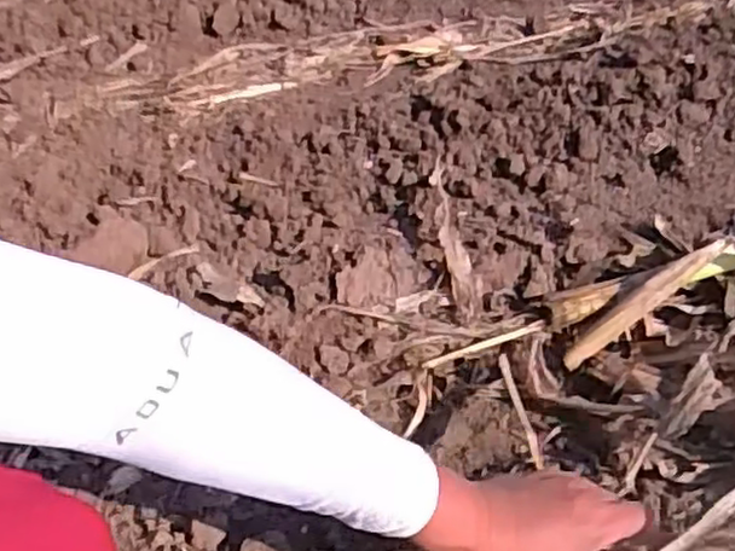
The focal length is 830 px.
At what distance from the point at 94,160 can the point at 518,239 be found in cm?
63.1

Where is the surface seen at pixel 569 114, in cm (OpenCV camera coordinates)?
(27.3, -21.8, 110.8)

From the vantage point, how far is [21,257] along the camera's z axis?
0.333 metres

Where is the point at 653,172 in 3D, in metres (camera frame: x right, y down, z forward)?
(0.360, -0.130, 1.029)

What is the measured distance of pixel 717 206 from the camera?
0.957m

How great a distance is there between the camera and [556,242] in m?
0.909

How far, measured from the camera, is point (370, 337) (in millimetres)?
840

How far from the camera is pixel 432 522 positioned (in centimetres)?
44.4

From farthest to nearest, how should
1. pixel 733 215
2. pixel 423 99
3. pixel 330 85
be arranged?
pixel 330 85 > pixel 423 99 > pixel 733 215

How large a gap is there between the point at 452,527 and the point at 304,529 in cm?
25.2

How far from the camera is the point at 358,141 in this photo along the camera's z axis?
1.141m

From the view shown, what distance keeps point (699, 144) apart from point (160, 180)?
0.703m

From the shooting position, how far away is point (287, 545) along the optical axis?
65.9 cm

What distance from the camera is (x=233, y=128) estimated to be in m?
1.199

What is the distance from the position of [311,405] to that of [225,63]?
1130 mm

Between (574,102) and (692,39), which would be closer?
(574,102)

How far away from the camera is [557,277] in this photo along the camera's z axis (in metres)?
0.882

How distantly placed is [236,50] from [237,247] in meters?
0.606

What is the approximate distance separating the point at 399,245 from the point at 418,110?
345mm

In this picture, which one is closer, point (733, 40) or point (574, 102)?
point (574, 102)

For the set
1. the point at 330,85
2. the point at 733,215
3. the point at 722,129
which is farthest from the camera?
the point at 330,85

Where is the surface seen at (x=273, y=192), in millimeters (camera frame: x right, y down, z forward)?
(-119, -105, 1055)

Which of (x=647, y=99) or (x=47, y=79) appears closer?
(x=647, y=99)
